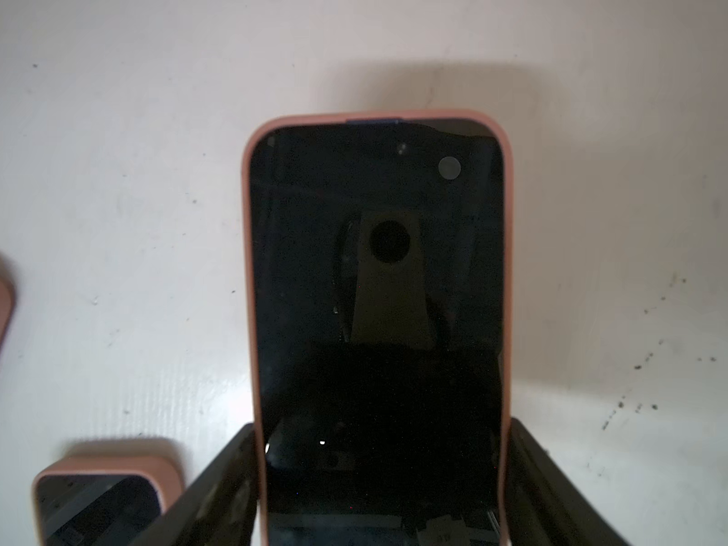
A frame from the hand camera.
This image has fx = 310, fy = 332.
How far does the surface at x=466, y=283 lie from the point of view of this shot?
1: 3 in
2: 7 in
1
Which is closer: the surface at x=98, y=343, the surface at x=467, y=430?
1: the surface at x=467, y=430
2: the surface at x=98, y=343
1
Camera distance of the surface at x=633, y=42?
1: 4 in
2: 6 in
1
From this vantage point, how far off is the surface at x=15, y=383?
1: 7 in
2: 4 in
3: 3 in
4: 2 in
1
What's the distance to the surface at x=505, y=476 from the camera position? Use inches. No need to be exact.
3 in
